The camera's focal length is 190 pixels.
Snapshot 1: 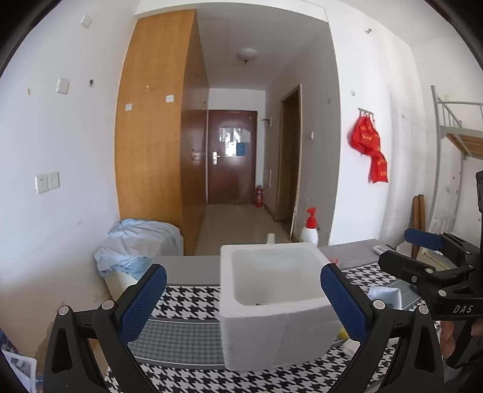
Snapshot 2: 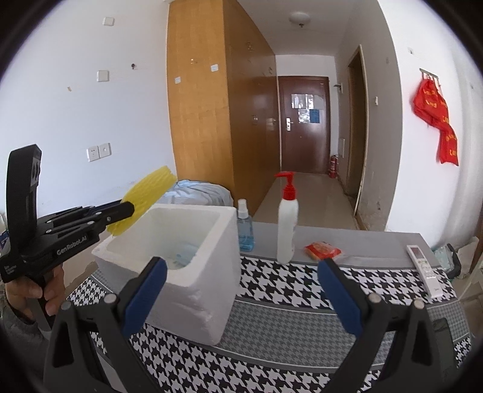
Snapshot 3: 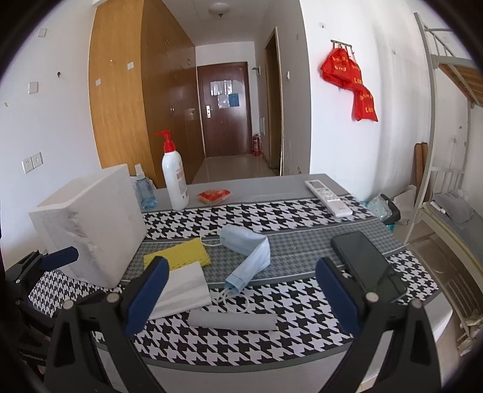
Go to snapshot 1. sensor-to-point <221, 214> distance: 3402 mm.
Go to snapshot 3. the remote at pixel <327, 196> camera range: 419 mm.
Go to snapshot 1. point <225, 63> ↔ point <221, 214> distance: 2609 mm.
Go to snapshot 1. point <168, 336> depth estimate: 282 mm.
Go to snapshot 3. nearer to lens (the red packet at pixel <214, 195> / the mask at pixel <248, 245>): The mask.
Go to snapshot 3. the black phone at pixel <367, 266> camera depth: 229 mm.
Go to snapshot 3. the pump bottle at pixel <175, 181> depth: 413 mm.
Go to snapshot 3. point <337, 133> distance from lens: 1222 mm.
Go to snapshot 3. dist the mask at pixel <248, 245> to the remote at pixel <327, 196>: 254 mm.
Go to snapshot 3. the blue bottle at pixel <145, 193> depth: 452 mm.
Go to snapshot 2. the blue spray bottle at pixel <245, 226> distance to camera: 422 mm.
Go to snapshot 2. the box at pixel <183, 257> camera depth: 324 mm.
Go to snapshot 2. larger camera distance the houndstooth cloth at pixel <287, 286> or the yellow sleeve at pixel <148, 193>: The houndstooth cloth.
